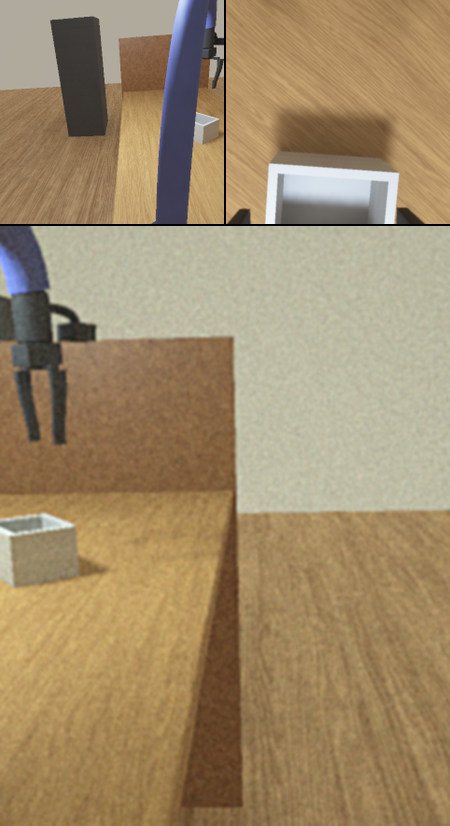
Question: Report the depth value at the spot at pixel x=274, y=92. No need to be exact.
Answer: 298 mm

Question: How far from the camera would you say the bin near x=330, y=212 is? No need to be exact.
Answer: 302 mm

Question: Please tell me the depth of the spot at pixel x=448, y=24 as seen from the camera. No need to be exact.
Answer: 313 mm

